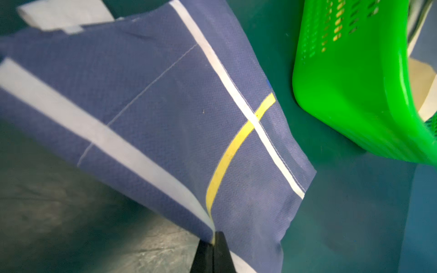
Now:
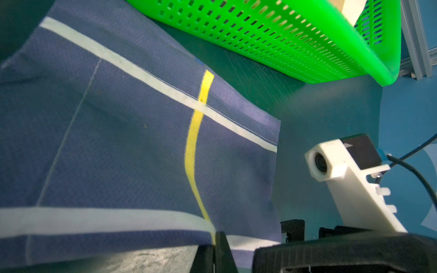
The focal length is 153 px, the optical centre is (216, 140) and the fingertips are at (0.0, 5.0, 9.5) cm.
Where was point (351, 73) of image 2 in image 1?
[414, 160]
